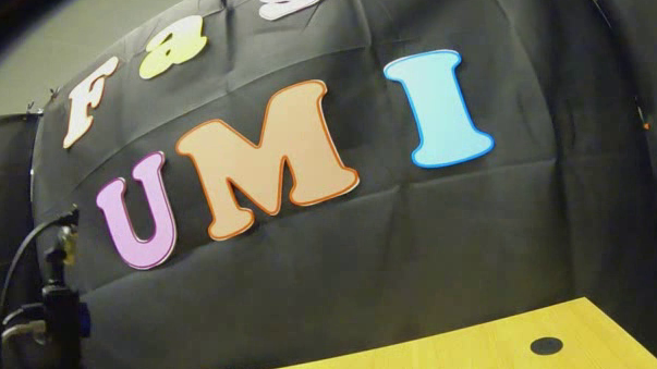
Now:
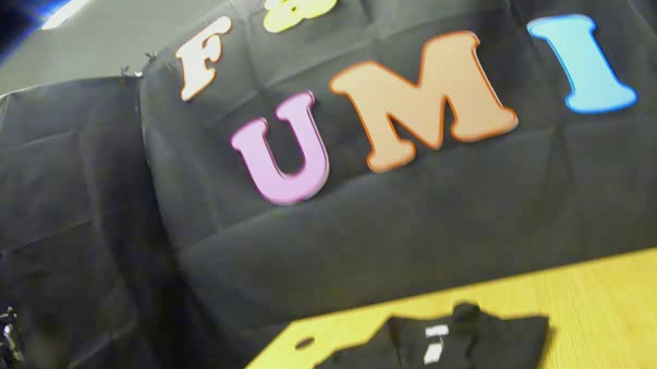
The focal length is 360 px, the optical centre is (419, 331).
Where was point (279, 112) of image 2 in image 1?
[135, 172]
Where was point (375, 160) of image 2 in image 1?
[215, 229]
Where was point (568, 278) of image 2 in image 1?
[406, 354]
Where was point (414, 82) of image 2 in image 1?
[255, 141]
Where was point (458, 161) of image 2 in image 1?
[297, 227]
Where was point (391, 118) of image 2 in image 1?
[231, 183]
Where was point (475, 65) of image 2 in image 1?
[319, 119]
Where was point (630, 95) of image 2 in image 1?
[485, 142]
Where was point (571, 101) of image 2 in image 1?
[418, 155]
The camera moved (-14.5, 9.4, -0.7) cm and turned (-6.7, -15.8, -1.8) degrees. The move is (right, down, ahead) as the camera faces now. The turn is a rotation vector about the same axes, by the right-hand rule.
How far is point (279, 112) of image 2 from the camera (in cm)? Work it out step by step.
In image 1: (135, 172)
Lens distortion: too large to triangulate
Estimated depth ≈ 70.0 cm
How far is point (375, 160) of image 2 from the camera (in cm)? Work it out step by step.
In image 1: (215, 229)
Lens distortion: too large to triangulate
Estimated depth ≈ 74.4 cm
